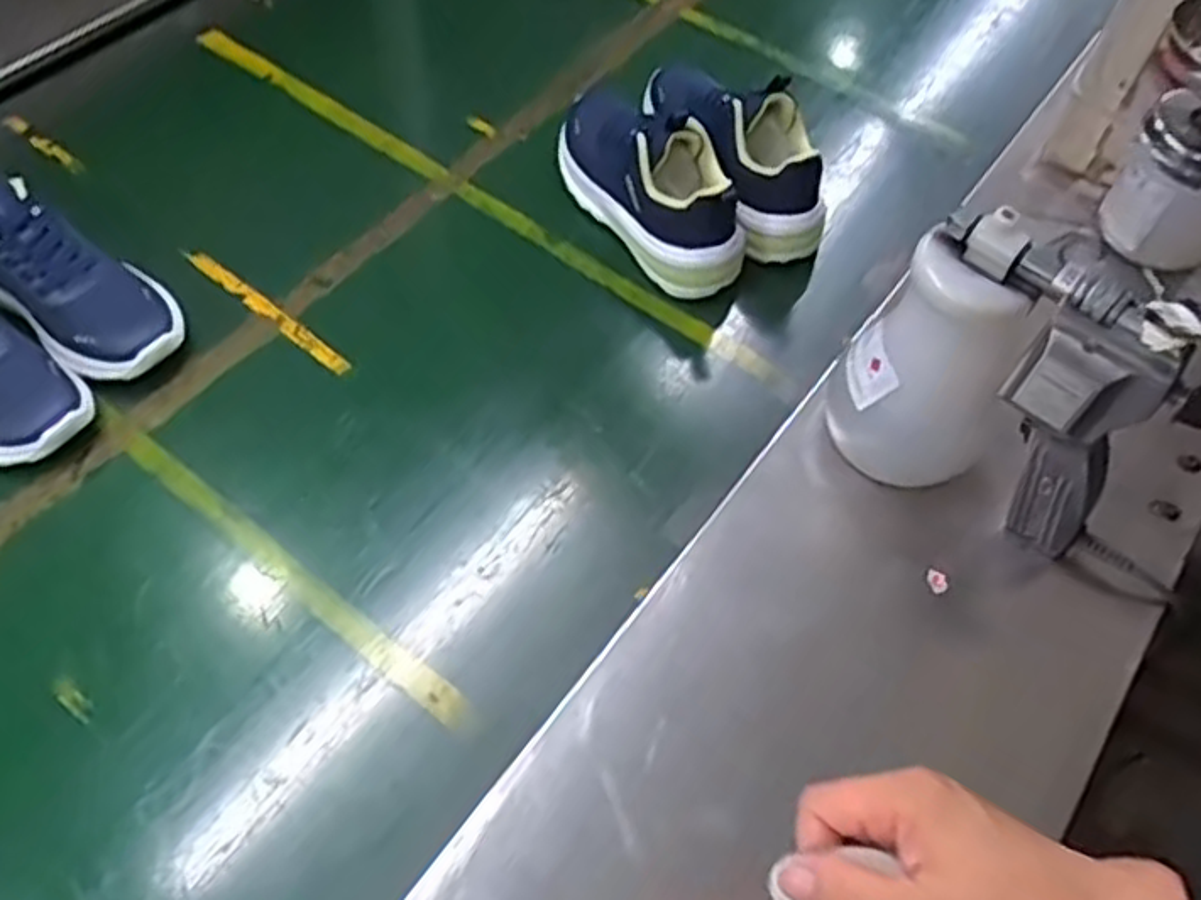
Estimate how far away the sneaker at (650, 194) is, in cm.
80.1
